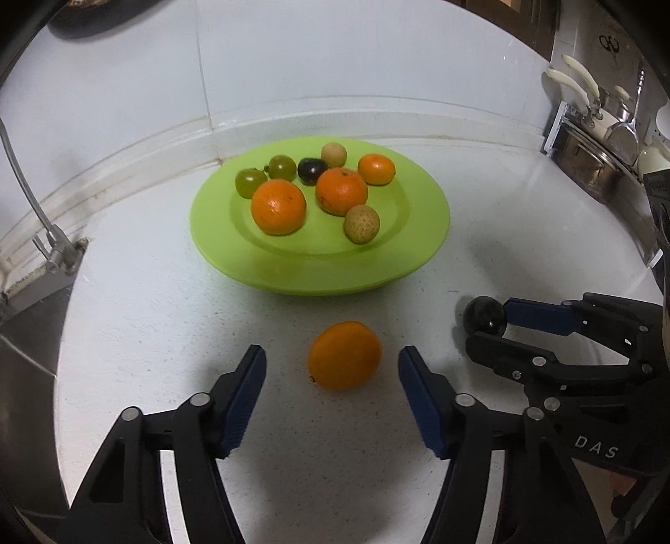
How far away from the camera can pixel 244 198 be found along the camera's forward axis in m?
0.209

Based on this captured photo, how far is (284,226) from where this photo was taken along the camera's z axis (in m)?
0.170

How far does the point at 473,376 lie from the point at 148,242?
0.903 ft

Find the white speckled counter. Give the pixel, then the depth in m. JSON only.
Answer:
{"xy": [168, 314], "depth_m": 0.148}

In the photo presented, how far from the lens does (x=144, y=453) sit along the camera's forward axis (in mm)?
47

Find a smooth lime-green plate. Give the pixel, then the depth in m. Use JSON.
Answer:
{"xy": [423, 234], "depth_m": 0.176}

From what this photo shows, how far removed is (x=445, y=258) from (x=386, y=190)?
3.38 inches

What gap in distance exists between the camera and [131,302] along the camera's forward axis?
0.152 metres

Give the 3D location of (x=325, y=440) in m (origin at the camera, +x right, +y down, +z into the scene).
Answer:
(-0.003, 0.078, 0.110)

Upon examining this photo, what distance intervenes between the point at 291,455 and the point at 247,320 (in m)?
0.082

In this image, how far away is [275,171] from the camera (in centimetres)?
21.4

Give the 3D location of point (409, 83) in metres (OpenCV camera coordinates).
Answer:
(0.109, -0.282, 0.269)

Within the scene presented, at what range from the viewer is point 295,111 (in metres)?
0.266

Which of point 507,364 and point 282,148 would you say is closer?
point 507,364

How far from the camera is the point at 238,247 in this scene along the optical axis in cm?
16.6

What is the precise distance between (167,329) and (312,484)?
0.417 ft

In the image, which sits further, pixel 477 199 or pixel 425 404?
pixel 477 199

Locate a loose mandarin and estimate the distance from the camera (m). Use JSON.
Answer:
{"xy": [344, 355], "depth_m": 0.113}

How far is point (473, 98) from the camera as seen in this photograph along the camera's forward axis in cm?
30.4

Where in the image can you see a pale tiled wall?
(314, 55)

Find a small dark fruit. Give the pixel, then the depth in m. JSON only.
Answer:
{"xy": [312, 170], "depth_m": 0.212}

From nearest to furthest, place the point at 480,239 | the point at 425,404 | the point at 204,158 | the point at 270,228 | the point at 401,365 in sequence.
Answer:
the point at 425,404, the point at 401,365, the point at 270,228, the point at 480,239, the point at 204,158
